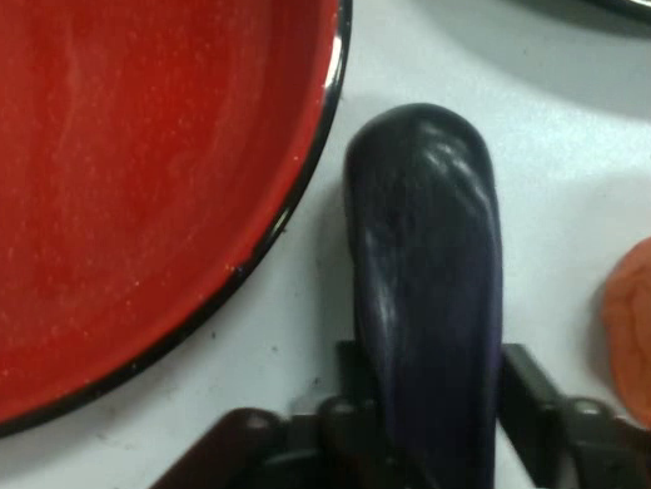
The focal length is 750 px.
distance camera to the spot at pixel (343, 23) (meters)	0.220
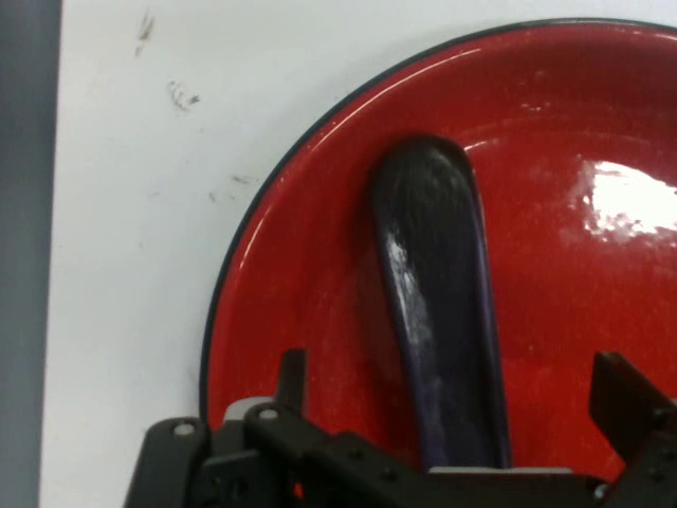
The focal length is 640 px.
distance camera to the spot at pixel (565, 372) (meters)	0.223
